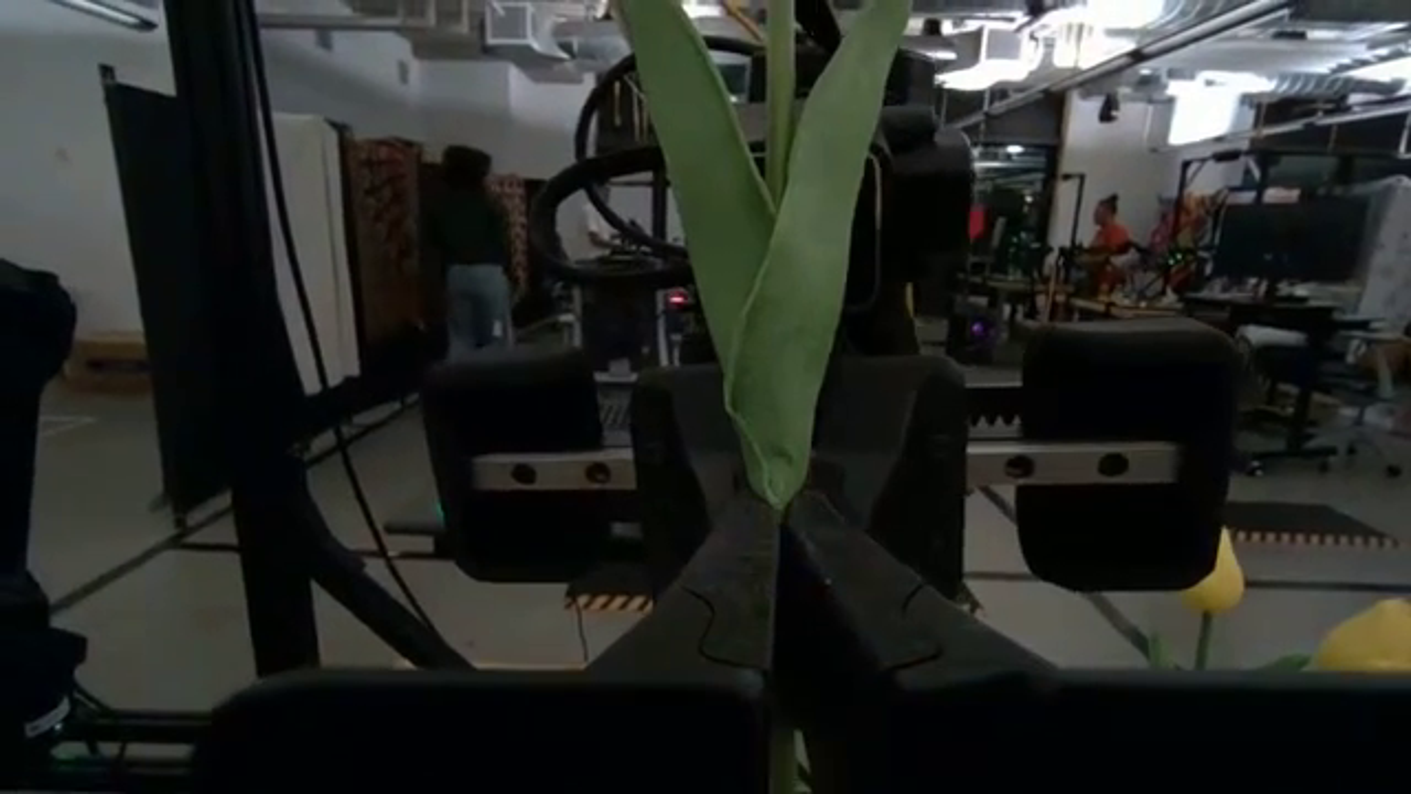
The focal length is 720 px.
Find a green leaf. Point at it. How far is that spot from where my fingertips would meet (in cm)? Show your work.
Where the fingertips would meet: at (782, 521), depth ≈ 10.9 cm
Green leaf: at (717, 186), depth ≈ 12.7 cm
Ahead = object depth - fingertip depth = 12.7 - 10.9 = 1.8 cm
Right of the fingertips ≈ -1.0 cm
Down from the fingertips ≈ -5.6 cm
Distance = sqrt(ahead^2 + right^2 + down^2) = sqrt(1.8^2 + (-1.0)^2 + (-5.6)^2) = 6.0 cm
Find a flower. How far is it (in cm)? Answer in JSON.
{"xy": [1363, 647], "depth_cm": 27.1}
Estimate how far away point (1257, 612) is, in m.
2.480
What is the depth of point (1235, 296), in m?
3.945
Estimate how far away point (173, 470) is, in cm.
289.2
